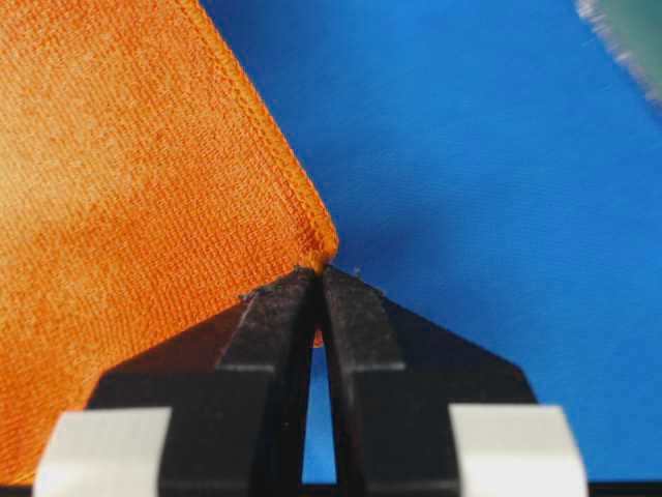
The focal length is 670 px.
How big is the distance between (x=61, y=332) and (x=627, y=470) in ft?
0.575

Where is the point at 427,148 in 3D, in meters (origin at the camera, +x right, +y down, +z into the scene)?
(0.036, -0.039, 0.240)

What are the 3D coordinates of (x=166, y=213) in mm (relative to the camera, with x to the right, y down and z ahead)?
(-45, -12, 188)

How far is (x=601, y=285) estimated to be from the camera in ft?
0.737

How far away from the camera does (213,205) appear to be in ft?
0.615

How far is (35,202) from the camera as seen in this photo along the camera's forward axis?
191 millimetres

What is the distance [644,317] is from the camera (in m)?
0.220

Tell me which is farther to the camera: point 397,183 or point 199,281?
point 397,183

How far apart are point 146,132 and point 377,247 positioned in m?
0.085

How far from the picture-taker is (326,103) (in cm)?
24.4

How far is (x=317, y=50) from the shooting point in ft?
0.814

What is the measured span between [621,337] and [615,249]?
0.098 feet

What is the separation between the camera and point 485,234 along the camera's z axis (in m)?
0.232

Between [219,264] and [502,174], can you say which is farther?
[502,174]

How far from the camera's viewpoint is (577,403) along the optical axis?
21.6cm

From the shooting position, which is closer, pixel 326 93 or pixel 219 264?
pixel 219 264

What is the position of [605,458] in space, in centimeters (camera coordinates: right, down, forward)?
(8.7, 6.3, 21.0)

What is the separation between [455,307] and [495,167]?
0.172ft

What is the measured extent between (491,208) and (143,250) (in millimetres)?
119

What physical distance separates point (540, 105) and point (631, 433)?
11.6 centimetres

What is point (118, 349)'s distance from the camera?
18.7 cm
